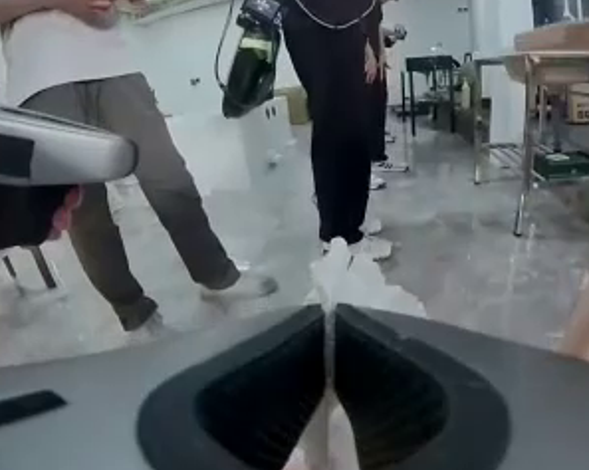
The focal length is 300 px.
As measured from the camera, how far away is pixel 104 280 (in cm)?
82.1

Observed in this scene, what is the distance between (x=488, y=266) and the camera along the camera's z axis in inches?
38.72

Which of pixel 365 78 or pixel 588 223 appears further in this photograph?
pixel 588 223

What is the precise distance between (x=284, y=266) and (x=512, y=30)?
1.91 m

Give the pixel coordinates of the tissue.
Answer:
(361,280)

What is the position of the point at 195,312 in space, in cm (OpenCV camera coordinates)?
(-34.9, 27.9, 107.0)

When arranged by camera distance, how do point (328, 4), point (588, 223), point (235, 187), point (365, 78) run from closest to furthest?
point (328, 4) → point (365, 78) → point (588, 223) → point (235, 187)

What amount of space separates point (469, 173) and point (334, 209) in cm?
125.1

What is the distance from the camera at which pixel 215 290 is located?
3.811 feet

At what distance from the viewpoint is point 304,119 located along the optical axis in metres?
4.69

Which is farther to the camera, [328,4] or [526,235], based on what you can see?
[526,235]

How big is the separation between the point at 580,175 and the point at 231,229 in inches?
65.87

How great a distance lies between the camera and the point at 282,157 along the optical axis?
2.80 meters

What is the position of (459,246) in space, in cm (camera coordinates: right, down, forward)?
(66.3, 7.1, 112.7)

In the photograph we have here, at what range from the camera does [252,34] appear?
0.82 meters

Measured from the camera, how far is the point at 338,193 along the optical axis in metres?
1.04

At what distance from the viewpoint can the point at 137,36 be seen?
14.925 ft

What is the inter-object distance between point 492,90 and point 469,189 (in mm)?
805
